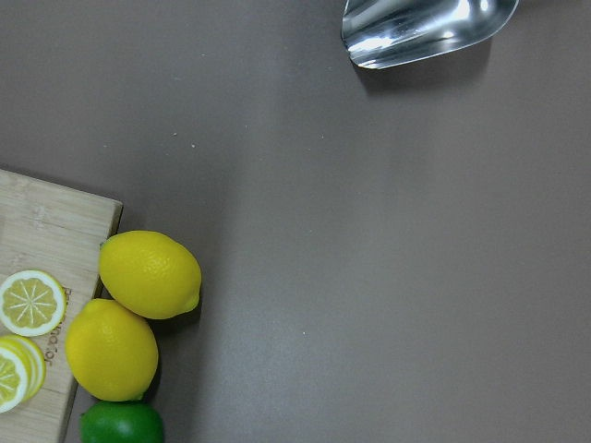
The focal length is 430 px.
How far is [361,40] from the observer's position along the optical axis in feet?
1.262

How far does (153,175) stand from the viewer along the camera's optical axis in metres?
0.393

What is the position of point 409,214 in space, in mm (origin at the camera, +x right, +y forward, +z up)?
(106, 399, 5)

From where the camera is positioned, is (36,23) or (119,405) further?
(36,23)

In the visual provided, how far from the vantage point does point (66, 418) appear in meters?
0.387

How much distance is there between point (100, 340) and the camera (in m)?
0.335

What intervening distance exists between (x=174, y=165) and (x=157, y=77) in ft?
0.268

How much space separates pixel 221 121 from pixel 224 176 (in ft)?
0.168

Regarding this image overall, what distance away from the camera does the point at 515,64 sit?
0.399m

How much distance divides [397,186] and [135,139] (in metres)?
0.246

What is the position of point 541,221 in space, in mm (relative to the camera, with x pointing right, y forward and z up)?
(231, 402, -2)

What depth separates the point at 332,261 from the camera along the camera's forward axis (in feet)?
1.307

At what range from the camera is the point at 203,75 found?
39.3 centimetres

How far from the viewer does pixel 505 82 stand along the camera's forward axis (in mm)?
399

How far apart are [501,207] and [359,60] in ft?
0.625

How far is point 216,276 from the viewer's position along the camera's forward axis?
39.6 centimetres

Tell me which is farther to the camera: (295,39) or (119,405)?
(295,39)

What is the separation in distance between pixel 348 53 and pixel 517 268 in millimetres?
256

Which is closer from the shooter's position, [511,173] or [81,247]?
[81,247]

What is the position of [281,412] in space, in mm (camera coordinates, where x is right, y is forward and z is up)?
(-14, 400, -180)

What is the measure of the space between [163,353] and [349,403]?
180mm
